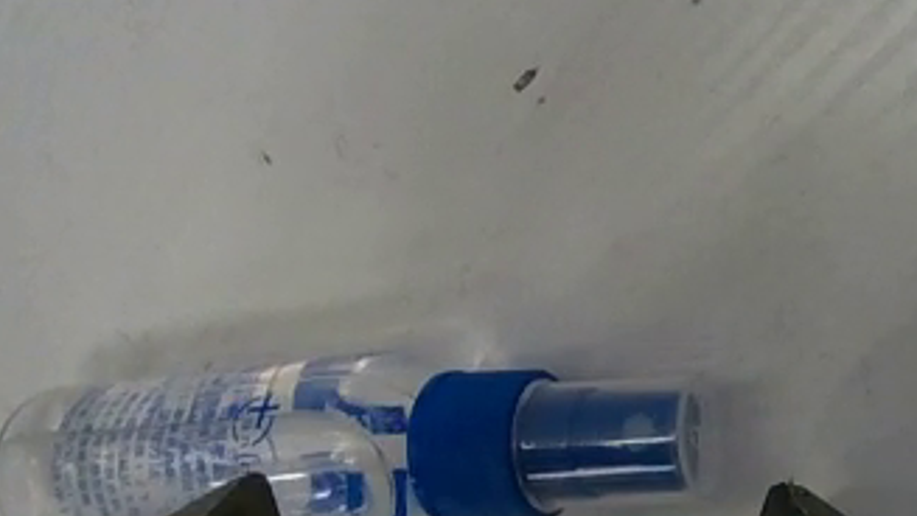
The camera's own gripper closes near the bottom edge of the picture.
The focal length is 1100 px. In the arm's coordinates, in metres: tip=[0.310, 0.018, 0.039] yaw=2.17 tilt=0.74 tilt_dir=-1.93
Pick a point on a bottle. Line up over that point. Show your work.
Bottle: at (379, 450)
Where the gripper would land: (530, 503)
Offset right in the image ≈ -0.024 m
Offset up in the image ≈ 0.003 m
Image right, in the arm's axes = (cos(yaw), sin(yaw)) = (cos(2.17), sin(2.17)) = (-0.564, 0.826)
Image up, in the arm's axes = (-sin(yaw), cos(yaw)) = (-0.826, -0.564)
Move = offset right × image right + offset up × image up = -0.024 × (-0.564, 0.826) + 0.003 × (-0.826, -0.564) = (0.011, -0.022) m
Goal = tip + move = (0.310, 0.018) + (0.011, -0.022) = (0.321, -0.004) m
Distance to move = √(0.011² + (-0.022)²) = 0.025 m
Lined up to begin with (within 0.02 m)? 0.025 ≥ 0.02, so no
